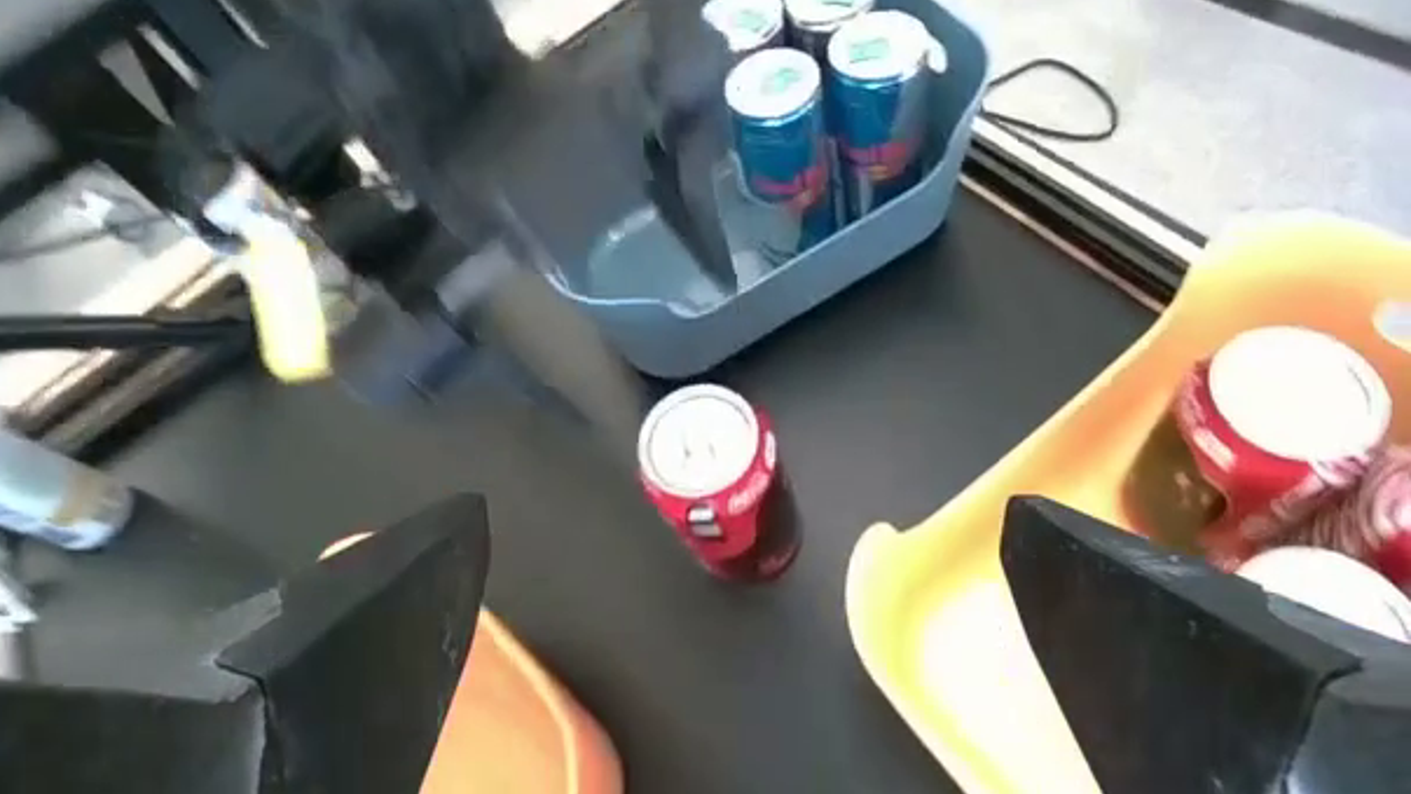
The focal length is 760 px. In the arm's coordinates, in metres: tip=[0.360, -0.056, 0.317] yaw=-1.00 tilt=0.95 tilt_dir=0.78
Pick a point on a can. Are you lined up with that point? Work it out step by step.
Can: pixel (710, 481)
Where the gripper would land, going straight down: (875, 773)
Offset right in the picture ≈ -0.049 m
Offset up in the picture ≈ 0.104 m
Picture right, in the arm's axes = (cos(yaw), sin(yaw)) = (cos(-1.00), sin(-1.00)) = (0.540, -0.841)
Picture up, in the arm's axes = (-sin(yaw), cos(yaw)) = (0.841, 0.540)
Move = offset right · picture right + offset up · picture up = -0.049 · (0.540, -0.841) + 0.104 · (0.841, 0.540) = (0.061, 0.097) m
Target = tip + move = (0.360, -0.056) + (0.061, 0.097) = (0.421, 0.041) m
Length of the move = √(0.061² + 0.097²) = 0.115 m
Lined up (within 0.02 m)? 0.115 ≥ 0.02, so no
